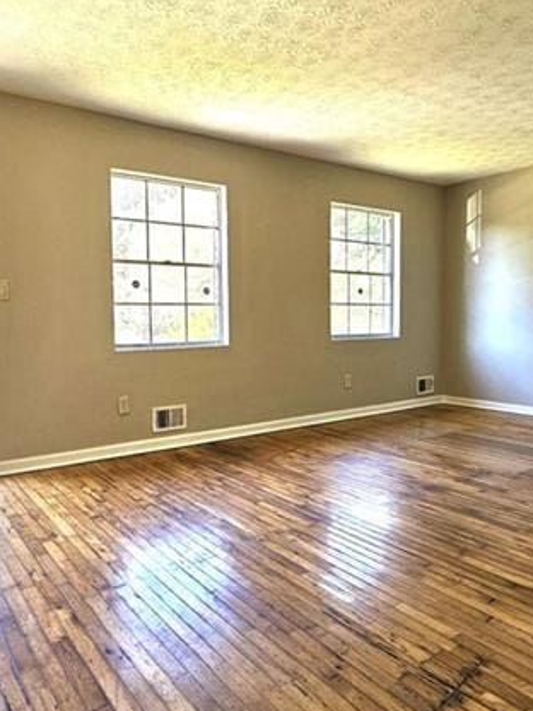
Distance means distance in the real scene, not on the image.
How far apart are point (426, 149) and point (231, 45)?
8.67 feet

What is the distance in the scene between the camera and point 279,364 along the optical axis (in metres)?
5.00

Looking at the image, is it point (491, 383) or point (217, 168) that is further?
point (491, 383)

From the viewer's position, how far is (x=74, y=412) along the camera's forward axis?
3.83 m

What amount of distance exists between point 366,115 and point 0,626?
3.93 m

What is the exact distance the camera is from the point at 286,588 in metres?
2.07

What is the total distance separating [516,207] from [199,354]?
12.5 ft

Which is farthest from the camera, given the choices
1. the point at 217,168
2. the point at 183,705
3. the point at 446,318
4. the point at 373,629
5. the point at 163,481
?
the point at 446,318

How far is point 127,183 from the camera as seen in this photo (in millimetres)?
4092

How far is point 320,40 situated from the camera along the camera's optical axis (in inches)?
113

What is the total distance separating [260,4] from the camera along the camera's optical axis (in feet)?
8.23

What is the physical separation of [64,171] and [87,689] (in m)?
3.33

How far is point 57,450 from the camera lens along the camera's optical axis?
3.75 m

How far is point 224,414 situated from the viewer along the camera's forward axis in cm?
465

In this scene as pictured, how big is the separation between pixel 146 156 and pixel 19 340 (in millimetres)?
1740

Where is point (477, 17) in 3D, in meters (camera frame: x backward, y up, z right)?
(-2.70, 1.70, 1.05)

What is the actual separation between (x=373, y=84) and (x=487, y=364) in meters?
3.67

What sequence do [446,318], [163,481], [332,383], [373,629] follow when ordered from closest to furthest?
[373,629]
[163,481]
[332,383]
[446,318]

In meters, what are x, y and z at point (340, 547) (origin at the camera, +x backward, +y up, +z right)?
(-2.46, -0.89, 0.34)

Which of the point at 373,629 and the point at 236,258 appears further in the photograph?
the point at 236,258

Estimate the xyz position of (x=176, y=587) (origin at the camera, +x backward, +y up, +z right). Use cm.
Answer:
(-208, -92, -36)

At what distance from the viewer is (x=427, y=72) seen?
10.9 ft

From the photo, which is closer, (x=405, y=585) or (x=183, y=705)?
(x=183, y=705)
